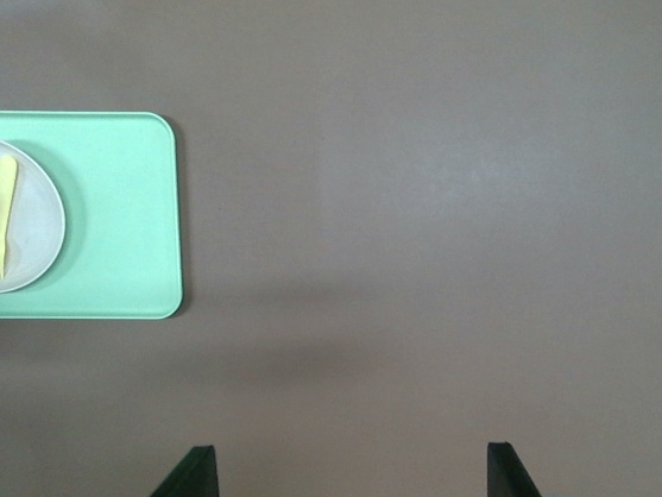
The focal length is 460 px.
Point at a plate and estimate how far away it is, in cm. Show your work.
Position in the image: (38, 219)
Endpoints: (32, 159), (32, 281)
Size in the image = 281 − 159 = 122 px
Actual size ≈ 15.6 cm
Depth = focal length × actual size / size in the image = 460 × 15.6 / 122 = 58.8 cm
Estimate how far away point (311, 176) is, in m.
0.591
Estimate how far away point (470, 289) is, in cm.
60.8
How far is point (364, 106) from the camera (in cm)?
57.9
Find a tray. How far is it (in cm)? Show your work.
Position in the image: (109, 163)
Endpoints: (90, 112), (90, 318)
Size in the image = 318 − 112 = 206 px
Actual size ≈ 26.7 cm
Depth = focal length × actual size / size in the image = 460 × 26.7 / 206 = 59.6 cm
